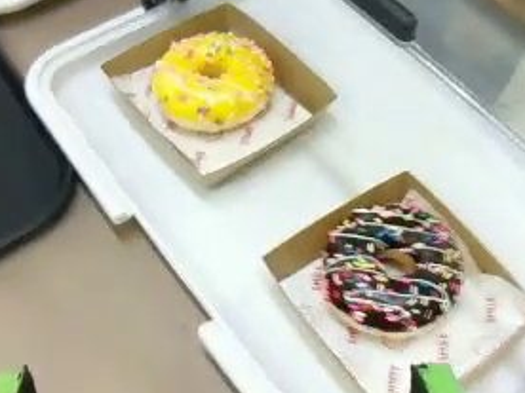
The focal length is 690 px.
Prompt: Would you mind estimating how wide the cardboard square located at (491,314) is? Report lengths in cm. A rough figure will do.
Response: About 12 cm

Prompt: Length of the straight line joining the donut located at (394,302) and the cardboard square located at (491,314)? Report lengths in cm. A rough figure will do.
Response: About 6 cm

